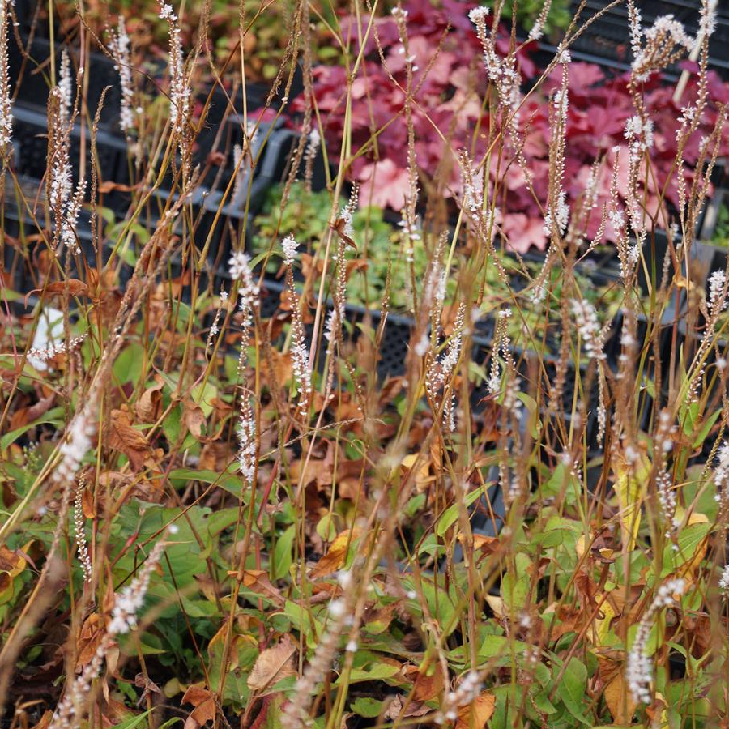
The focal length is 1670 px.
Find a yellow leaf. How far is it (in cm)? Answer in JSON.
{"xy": [630, 492], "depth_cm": 167.6}
